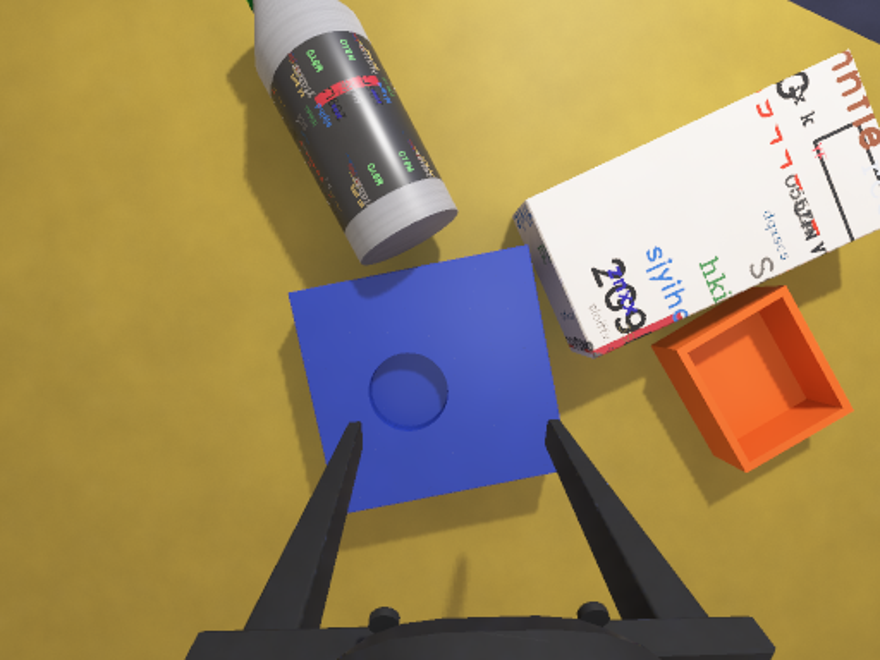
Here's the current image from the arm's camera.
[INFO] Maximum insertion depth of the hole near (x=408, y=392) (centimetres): 0.8
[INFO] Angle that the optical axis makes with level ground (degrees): 86
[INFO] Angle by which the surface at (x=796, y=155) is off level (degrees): 0
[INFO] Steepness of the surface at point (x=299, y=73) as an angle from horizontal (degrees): 19
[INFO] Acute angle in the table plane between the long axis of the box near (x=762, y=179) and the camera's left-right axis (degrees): 25
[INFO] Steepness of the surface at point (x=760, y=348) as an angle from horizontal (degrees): 0
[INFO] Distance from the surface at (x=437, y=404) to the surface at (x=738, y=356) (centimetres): 16.8
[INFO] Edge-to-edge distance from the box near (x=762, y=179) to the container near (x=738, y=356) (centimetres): 0.9
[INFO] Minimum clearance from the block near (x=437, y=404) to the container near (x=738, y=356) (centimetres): 6.5
